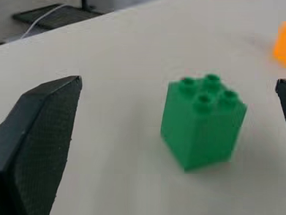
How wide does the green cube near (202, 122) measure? About 4.1 cm.
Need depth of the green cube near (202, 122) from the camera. About 13.4 cm.
